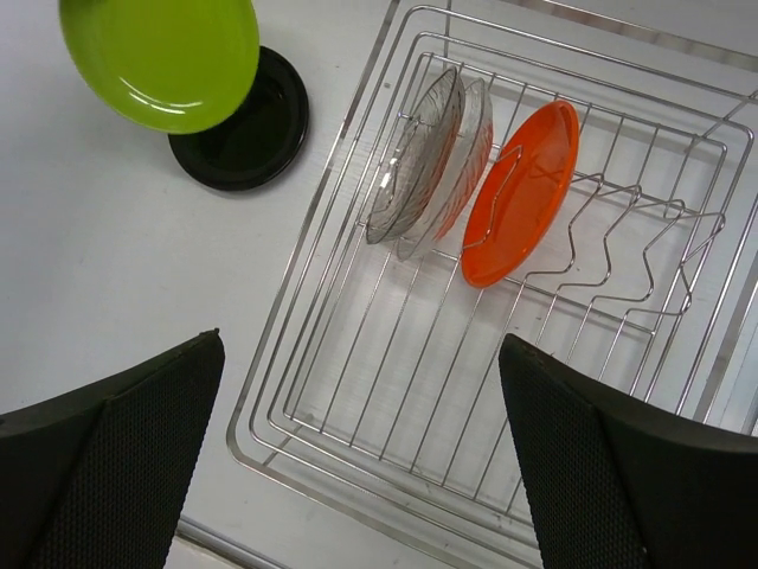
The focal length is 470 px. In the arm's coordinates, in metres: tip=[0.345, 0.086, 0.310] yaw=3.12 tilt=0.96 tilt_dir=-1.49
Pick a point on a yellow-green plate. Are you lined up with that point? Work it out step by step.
Yellow-green plate: at (172, 64)
Where the gripper would land if lowered vertically: (420, 330)
Error right in the picture ≈ -0.211 m
Error up in the picture ≈ 0.231 m
Picture right, in the arm's axes = (cos(yaw), sin(yaw)) = (cos(3.12), sin(3.12)) = (-1.000, 0.022)
Picture up, in the arm's axes = (-sin(yaw), cos(yaw)) = (-0.022, -1.000)
Move = error right * picture right + error up * picture up = -0.211 * (-1.000, 0.022) + 0.231 * (-0.022, -1.000) = (0.206, -0.236) m
Target = tip + move = (0.345, 0.086) + (0.206, -0.236) = (0.551, -0.150) m
Distance to move = sqrt(0.206^2 + (-0.236)^2) = 0.313 m
Lined up (within 0.02 m)? 0.313 >= 0.02, so no
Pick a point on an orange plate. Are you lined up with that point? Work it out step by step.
Orange plate: at (516, 206)
Where the gripper would land if lowered vertically: (420, 330)
Error right in the picture ≈ 0.079 m
Error up in the picture ≈ 0.095 m
Picture right, in the arm's axes = (cos(yaw), sin(yaw)) = (cos(3.12), sin(3.12)) = (-1.000, 0.022)
Picture up, in the arm's axes = (-sin(yaw), cos(yaw)) = (-0.022, -1.000)
Move = error right * picture right + error up * picture up = 0.079 * (-1.000, 0.022) + 0.095 * (-0.022, -1.000) = (-0.081, -0.093) m
Target = tip + move = (0.345, 0.086) + (-0.081, -0.093) = (0.264, -0.007) m
Distance to move = sqrt((-0.081)^2 + (-0.093)^2) = 0.123 m
Lined up (within 0.02 m)? 0.123 >= 0.02, so no
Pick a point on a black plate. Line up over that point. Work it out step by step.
Black plate: at (238, 154)
Where the gripper would land if lowered vertically: (420, 330)
Error right in the picture ≈ -0.184 m
Error up in the picture ≈ 0.177 m
Picture right, in the arm's axes = (cos(yaw), sin(yaw)) = (cos(3.12), sin(3.12)) = (-1.000, 0.022)
Picture up, in the arm's axes = (-sin(yaw), cos(yaw)) = (-0.022, -1.000)
Move = error right * picture right + error up * picture up = -0.184 * (-1.000, 0.022) + 0.177 * (-0.022, -1.000) = (0.180, -0.181) m
Target = tip + move = (0.345, 0.086) + (0.180, -0.181) = (0.525, -0.095) m
Distance to move = sqrt(0.180^2 + (-0.181)^2) = 0.255 m
Lined up already (within 0.02 m)? 0.255 >= 0.02, so no
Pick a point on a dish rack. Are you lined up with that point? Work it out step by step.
Dish rack: at (370, 409)
Where the gripper would land if lowered vertically: (420, 330)
Error right in the picture ≈ -0.048 m
Error up in the picture ≈ -0.076 m
Picture right, in the arm's axes = (cos(yaw), sin(yaw)) = (cos(3.12), sin(3.12)) = (-1.000, 0.022)
Picture up, in the arm's axes = (-sin(yaw), cos(yaw)) = (-0.022, -1.000)
Move = error right * picture right + error up * picture up = -0.048 * (-1.000, 0.022) + (-0.076) * (-0.022, -1.000) = (0.050, 0.075) m
Target = tip + move = (0.345, 0.086) + (0.050, 0.075) = (0.395, 0.161) m
Distance to move = sqrt(0.050^2 + 0.075^2) = 0.090 m
Lined up (within 0.02 m)? 0.090 >= 0.02, so no
